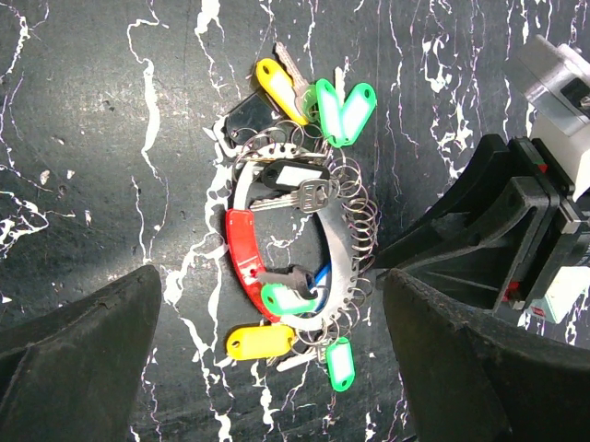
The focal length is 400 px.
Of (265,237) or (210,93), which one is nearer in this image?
(210,93)

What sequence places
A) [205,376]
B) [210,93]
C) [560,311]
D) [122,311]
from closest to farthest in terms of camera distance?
[122,311] → [210,93] → [205,376] → [560,311]

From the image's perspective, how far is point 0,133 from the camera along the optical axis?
18.2 cm

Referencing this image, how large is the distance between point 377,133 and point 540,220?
12.6cm

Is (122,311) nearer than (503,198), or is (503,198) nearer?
(122,311)

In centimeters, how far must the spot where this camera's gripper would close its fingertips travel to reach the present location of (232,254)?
9.8

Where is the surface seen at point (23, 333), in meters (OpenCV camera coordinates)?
(-0.056, 0.024, 0.079)

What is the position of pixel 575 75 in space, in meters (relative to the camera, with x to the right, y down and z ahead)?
(0.127, -0.066, 0.185)

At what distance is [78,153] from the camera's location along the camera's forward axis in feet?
0.657

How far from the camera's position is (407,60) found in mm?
303

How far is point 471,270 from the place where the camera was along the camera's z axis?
0.838 ft

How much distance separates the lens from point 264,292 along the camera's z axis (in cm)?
25.3

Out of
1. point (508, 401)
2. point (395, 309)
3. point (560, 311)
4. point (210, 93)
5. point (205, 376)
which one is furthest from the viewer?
point (560, 311)

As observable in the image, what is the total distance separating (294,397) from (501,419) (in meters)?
0.246

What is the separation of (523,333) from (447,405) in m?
0.024

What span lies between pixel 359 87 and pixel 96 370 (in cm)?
24.5

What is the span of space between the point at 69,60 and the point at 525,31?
1.236 feet

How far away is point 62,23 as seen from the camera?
18.9 cm

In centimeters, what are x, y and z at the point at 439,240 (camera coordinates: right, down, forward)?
(9.5, 1.3, 26.8)

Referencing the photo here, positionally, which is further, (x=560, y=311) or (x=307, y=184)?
(x=560, y=311)

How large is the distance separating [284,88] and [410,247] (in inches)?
5.47

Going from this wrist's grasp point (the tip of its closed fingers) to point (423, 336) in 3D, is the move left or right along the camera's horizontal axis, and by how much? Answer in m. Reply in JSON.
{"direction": "right", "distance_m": 0.044}

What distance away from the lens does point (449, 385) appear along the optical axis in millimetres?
93

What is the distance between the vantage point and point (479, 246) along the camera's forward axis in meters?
0.232

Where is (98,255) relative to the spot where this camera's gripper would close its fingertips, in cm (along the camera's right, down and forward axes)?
(-9.8, 0.0, 6.3)

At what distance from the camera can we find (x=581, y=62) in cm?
18.9

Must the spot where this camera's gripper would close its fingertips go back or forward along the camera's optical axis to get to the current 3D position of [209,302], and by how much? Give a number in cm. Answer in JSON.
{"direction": "forward", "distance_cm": 10.0}
